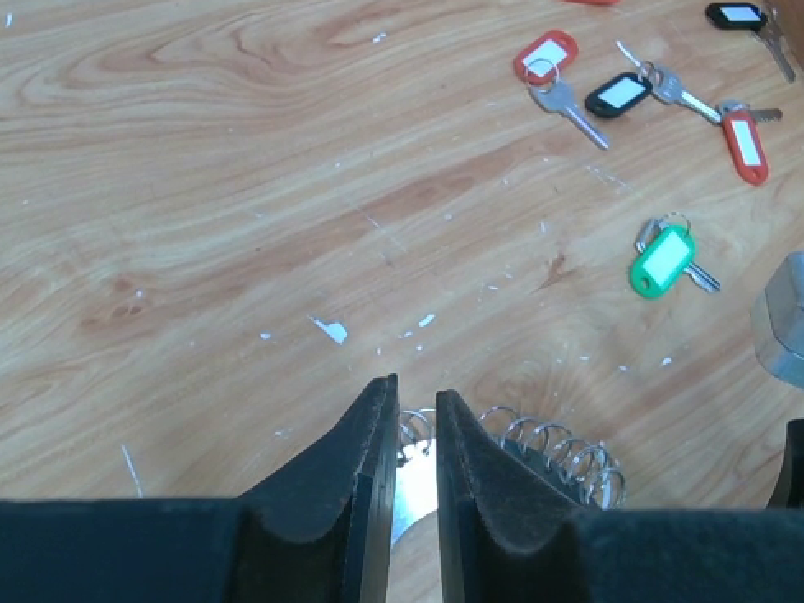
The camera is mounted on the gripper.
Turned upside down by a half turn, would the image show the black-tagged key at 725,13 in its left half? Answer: Yes.
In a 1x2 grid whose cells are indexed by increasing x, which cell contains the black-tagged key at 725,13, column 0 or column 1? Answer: Column 1.
